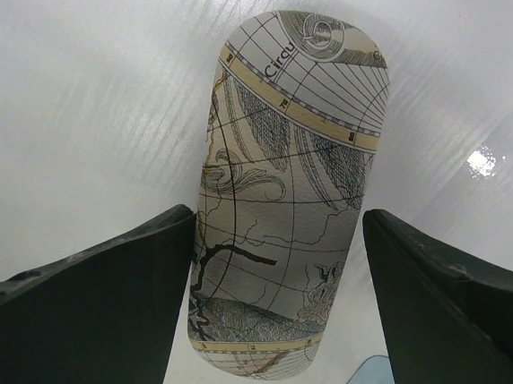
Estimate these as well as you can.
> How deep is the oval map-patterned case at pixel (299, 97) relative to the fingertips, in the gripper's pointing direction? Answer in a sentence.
The forward offset of the oval map-patterned case at pixel (299, 97) from the gripper's fingertips along the gripper's axis is 0.7 cm.
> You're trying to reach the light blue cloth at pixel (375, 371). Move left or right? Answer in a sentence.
Relative to the end effector, the light blue cloth at pixel (375, 371) falls on the right.
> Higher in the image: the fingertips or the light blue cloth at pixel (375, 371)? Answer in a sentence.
The fingertips are higher in the image.
